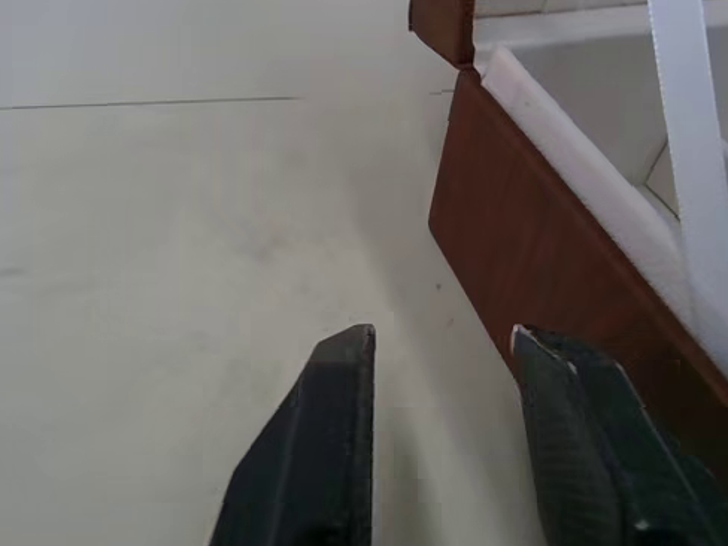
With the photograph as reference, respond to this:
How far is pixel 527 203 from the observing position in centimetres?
11.7

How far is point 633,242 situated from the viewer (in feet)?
0.312

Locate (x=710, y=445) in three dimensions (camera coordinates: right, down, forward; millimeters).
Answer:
(50, 25, 81)

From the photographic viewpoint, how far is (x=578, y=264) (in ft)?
0.344

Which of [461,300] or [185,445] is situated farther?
[461,300]

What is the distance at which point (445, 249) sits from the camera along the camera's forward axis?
0.156 meters

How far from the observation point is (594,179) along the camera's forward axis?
0.333 feet

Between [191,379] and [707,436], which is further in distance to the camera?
[191,379]

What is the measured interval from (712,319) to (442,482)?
66 millimetres

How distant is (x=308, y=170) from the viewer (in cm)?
19.5

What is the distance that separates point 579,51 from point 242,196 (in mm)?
105

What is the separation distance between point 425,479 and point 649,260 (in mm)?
65

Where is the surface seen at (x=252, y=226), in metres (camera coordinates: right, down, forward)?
(-0.033, -0.014, 0.177)

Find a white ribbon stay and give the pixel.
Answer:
[686,123]

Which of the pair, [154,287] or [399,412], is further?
[154,287]

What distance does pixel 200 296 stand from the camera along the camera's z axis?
0.158m

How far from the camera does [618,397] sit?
2.80 inches
